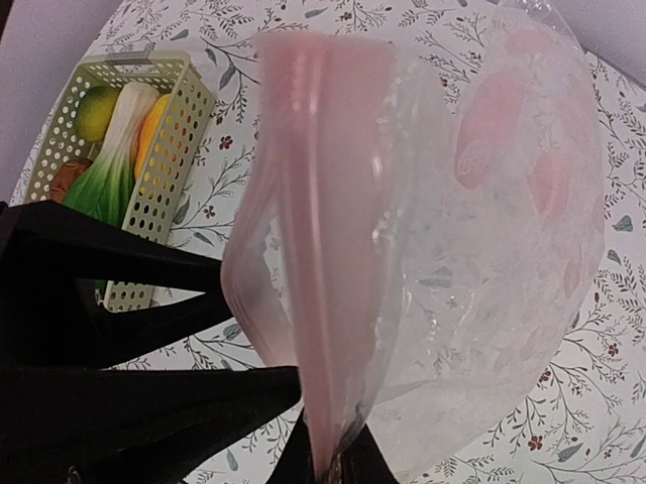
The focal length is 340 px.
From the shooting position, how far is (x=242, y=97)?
1.196 feet

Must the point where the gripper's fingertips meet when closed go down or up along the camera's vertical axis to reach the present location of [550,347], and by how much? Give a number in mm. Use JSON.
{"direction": "down", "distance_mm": 51}

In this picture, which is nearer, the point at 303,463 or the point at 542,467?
the point at 303,463

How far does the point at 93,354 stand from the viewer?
96 millimetres

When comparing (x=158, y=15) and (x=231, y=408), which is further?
(x=158, y=15)

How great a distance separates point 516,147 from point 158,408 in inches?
13.86

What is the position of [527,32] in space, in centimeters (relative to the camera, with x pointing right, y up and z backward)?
(24.5, 25.1, -31.3)

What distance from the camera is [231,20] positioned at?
1.267 ft

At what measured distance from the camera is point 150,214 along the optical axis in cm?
31.5

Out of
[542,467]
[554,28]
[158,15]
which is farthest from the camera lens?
[158,15]

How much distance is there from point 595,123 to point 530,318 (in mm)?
235

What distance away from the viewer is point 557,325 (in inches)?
10.76

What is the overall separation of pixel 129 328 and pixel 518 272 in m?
0.295

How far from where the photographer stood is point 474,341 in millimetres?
265

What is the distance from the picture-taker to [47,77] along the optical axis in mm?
429

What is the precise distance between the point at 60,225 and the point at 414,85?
13.26 inches

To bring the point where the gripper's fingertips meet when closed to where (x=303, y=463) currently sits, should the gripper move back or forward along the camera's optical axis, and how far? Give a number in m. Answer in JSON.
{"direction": "back", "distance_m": 0.030}

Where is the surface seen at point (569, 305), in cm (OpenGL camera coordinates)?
(24.0, -6.3, -27.4)

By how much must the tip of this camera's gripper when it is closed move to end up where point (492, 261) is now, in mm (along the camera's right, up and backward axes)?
(145, 34, -184)

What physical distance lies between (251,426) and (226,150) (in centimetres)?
32.0

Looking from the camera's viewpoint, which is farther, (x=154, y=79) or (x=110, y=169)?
(x=154, y=79)

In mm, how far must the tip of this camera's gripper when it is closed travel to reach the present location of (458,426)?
242

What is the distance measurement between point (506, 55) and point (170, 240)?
43.5 cm

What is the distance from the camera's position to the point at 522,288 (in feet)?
0.894

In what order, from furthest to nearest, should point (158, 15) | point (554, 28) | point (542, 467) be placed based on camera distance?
point (158, 15) → point (554, 28) → point (542, 467)

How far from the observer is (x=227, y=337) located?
1.093ft

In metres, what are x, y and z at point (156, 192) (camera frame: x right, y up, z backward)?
(-0.167, 0.048, -0.313)
